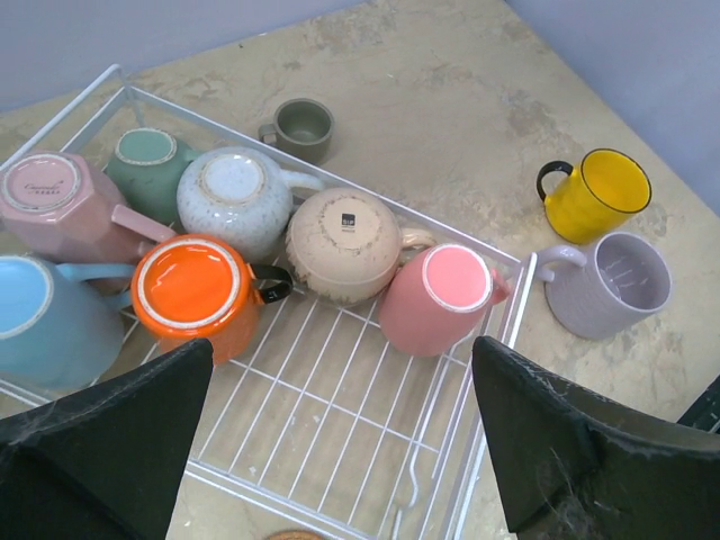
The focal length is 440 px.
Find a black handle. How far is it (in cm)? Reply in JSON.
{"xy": [556, 165], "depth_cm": 50.1}
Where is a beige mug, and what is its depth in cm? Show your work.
Pixel: (345, 241)
Endpoints: (297, 213), (392, 276)
Span in the image = √((392 − 297)² + (276 − 213)²) = 114 px
Real span ≈ 9.4 cm
Depth = focal length × real span ÷ span in the image = 440 × 9.4 ÷ 114 = 36.3 cm
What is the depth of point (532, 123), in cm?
62.9
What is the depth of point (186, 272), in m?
0.314
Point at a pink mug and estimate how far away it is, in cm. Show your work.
Pixel: (441, 293)
Endpoints: (405, 266), (468, 333)
Span in the image = √((468 − 405)² + (333 − 266)²) = 92 px
Real span ≈ 7.4 cm
Depth = focal length × real span ÷ span in the image = 440 × 7.4 ÷ 92 = 35.4 cm
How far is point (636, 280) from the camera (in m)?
0.483
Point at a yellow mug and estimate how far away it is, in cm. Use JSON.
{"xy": [605, 190], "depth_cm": 51.8}
